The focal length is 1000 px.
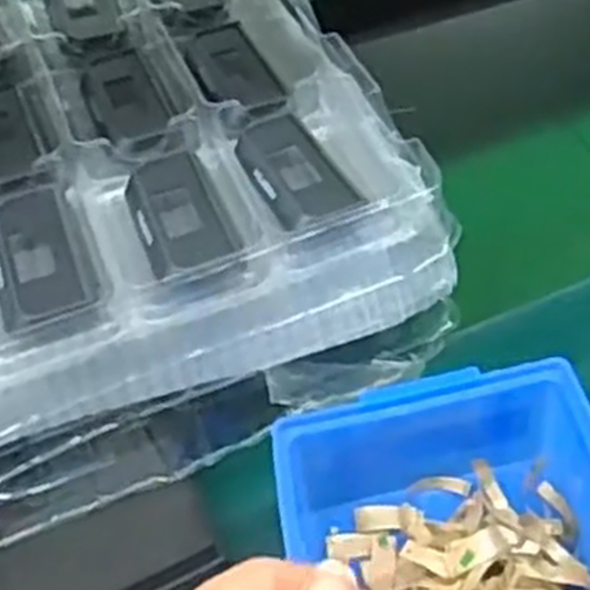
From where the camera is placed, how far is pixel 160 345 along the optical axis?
399 millimetres

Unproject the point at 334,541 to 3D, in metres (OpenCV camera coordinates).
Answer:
(0.017, 0.102, 0.421)

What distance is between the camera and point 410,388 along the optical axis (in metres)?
0.39

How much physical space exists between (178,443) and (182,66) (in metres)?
0.19

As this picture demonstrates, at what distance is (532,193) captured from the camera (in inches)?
22.43

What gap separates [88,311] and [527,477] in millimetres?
196

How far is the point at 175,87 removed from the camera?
491 millimetres

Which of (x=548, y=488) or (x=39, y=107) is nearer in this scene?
(x=548, y=488)

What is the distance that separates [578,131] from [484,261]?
0.346 feet

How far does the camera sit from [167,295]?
40.5cm

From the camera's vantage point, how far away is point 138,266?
418mm

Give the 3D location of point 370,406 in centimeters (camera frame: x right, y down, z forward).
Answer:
(3.0, 4.3, 39.2)

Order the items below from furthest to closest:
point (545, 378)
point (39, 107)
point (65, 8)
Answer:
point (65, 8), point (39, 107), point (545, 378)

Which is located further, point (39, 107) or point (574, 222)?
point (574, 222)

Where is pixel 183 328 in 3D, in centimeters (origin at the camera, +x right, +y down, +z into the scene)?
(-4.3, 1.2, 39.9)

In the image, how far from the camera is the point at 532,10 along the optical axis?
72.2 centimetres

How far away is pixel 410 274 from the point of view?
41.8cm

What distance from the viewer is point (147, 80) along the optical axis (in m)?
0.50

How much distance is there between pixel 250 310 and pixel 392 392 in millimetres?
65

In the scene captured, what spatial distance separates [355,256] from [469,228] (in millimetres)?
179

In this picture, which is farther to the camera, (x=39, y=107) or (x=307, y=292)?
(x=39, y=107)

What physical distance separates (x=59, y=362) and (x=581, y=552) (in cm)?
21.8

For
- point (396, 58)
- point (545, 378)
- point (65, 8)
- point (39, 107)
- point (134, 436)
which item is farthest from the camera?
point (396, 58)
